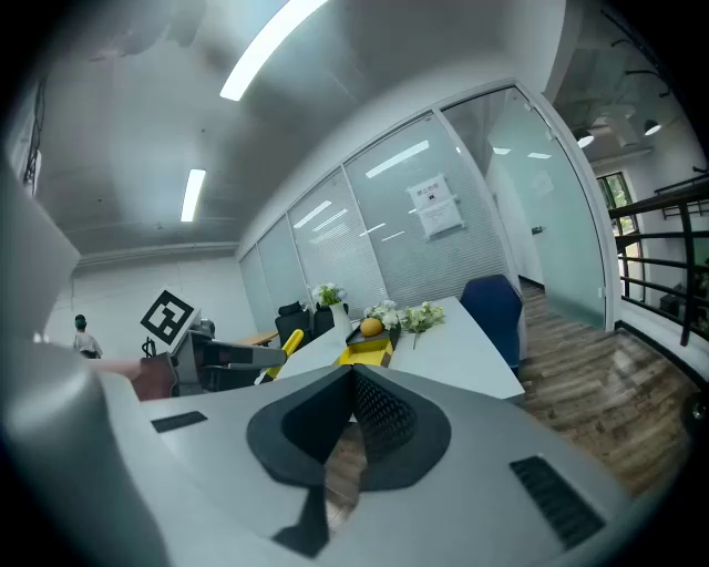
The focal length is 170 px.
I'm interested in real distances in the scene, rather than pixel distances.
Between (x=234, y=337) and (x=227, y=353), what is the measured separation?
13.271 ft

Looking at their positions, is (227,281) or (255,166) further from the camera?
(227,281)

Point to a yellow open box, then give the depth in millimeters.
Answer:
(366, 353), 672 millimeters

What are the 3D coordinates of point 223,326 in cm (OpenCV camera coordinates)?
(-285.3, 94.8, 306.6)

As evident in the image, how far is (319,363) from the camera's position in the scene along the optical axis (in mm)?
726

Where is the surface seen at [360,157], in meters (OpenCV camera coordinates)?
(0.075, -1.345, 1.552)

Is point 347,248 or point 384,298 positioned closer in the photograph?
point 384,298

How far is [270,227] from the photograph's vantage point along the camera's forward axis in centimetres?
259.1

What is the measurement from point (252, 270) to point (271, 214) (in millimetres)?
1379

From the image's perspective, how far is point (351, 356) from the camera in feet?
2.28

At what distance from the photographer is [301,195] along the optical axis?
6.769 feet

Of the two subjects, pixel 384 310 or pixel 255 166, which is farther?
pixel 255 166

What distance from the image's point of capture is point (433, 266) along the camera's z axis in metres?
1.36

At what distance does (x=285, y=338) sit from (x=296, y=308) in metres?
0.44

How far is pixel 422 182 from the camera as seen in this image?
1278mm

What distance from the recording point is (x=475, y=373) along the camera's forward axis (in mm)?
324

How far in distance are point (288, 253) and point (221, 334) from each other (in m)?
2.52

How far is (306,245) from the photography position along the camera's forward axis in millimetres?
2177
